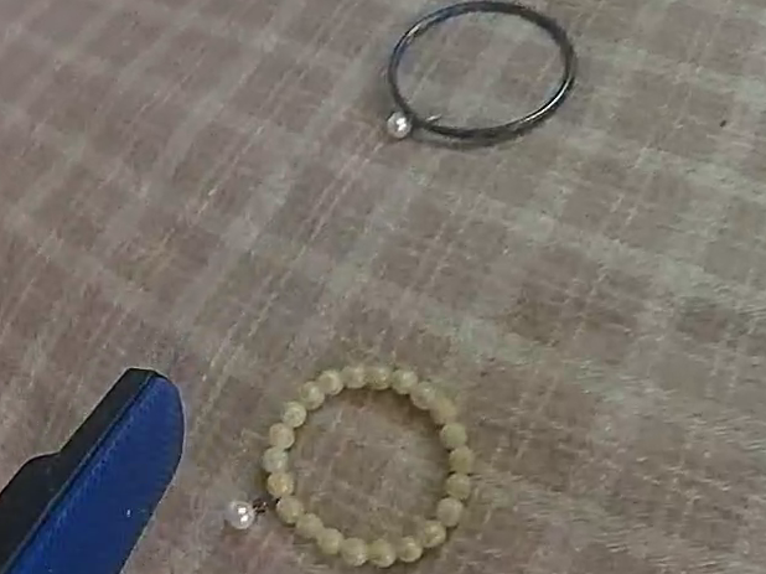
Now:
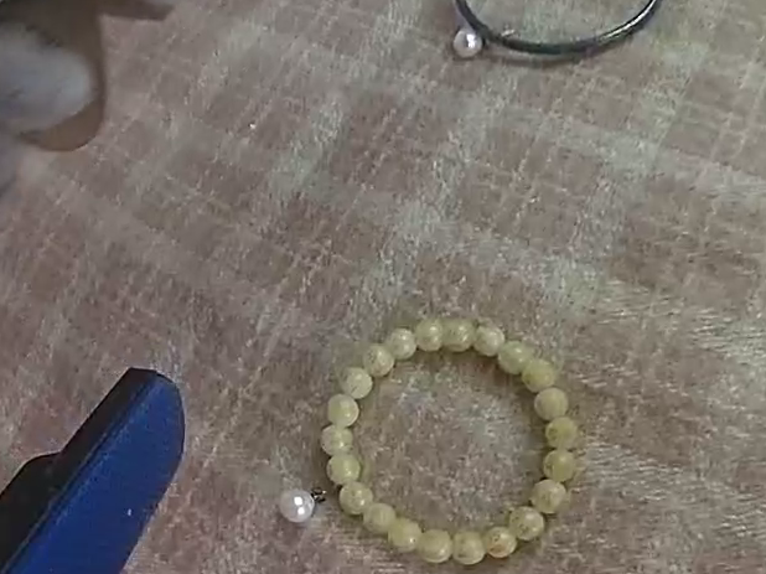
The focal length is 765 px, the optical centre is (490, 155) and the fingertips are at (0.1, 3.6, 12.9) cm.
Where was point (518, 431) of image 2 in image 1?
[425, 457]
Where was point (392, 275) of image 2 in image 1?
[325, 324]
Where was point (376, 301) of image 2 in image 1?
[311, 346]
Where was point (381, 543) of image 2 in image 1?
[310, 548]
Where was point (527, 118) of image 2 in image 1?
[445, 193]
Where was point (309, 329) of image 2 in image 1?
[255, 367]
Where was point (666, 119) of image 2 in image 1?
[564, 197]
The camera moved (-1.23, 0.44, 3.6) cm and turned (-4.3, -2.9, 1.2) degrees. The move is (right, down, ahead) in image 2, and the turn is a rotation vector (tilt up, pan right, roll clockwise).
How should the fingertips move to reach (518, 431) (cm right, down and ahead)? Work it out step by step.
Match in image 1: (425, 457)
Lens distortion: too large to triangulate
Depth ~ 17.1 cm
Right of the camera ~ 0.7 cm
Down from the camera ~ 6.5 cm
Offset = (right, down, depth) - fingertips = (0.7, 6.5, 17.1) - (0.1, 3.6, 12.9) = (0.6, 2.9, 4.2) cm
If I closed now, would that point be between the fingertips? no
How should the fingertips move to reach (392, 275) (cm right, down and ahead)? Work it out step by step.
Match in image 1: (325, 324)
Lens distortion: too large to triangulate
Depth ~ 19.7 cm
Right of the camera = (x - centre x) * depth / focal length = (392 - 490) * 19.7 / 765 = -2.5 cm
Down from the camera = (y - centre y) * depth / focal length = (275 - 155) * 19.7 / 765 = 3.1 cm
Offset = (right, down, depth) - fingertips = (-2.5, 3.1, 19.7) - (0.1, 3.6, 12.9) = (-2.6, -0.5, 6.8) cm
If I closed now, would that point be between the fingertips? no
